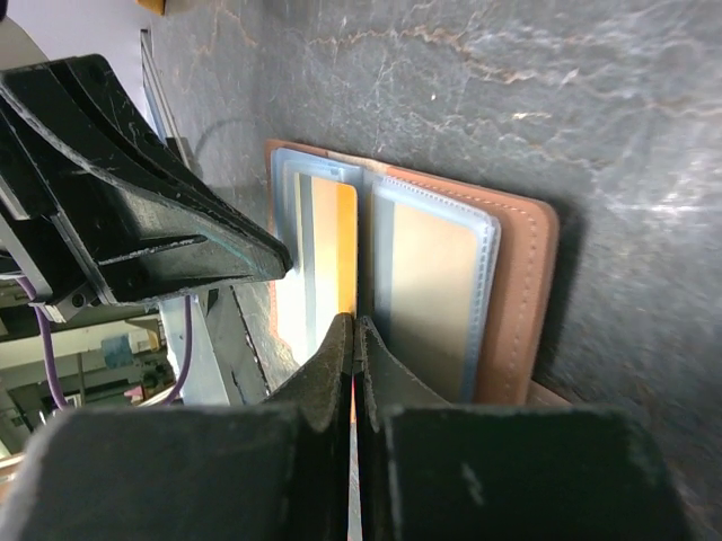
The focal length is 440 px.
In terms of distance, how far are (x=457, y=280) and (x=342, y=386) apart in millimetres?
41

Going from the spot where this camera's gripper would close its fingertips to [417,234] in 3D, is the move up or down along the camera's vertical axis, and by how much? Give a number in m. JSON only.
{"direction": "up", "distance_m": 0.028}

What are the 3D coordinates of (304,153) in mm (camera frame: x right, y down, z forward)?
(-22, -47, 174)

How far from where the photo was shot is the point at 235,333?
35.1 centimetres

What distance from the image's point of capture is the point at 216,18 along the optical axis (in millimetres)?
276

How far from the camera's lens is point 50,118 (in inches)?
6.29

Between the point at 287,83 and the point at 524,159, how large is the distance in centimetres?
13.6

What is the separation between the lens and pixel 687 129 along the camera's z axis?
0.068 metres

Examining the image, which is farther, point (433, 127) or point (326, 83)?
point (326, 83)

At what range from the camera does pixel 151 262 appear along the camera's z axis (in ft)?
0.656

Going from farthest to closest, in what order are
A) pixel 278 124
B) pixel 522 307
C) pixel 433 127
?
pixel 278 124
pixel 433 127
pixel 522 307

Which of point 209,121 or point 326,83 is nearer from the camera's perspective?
point 326,83

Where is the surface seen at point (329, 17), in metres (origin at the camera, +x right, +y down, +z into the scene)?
(-0.010, -0.090, 0.156)

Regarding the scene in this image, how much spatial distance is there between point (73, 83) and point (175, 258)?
0.079 m

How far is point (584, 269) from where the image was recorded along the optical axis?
0.087 meters

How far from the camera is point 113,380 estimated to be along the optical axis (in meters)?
4.587

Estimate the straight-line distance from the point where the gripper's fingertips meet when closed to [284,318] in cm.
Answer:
8.0

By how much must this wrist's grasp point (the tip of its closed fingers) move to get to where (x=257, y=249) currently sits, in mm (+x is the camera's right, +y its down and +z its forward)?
(-40, -27, 36)

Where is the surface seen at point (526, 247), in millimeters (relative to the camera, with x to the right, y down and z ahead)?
(35, -5, 93)

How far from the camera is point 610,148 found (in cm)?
7.8

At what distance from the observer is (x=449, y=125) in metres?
0.113

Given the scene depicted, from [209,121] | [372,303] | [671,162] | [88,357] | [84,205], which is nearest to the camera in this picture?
[671,162]

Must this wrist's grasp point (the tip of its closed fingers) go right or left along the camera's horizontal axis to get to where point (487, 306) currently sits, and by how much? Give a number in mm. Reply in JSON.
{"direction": "right", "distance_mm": 33}

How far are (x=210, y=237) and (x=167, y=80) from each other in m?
0.359

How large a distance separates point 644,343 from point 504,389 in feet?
0.114

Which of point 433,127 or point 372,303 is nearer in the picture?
point 433,127
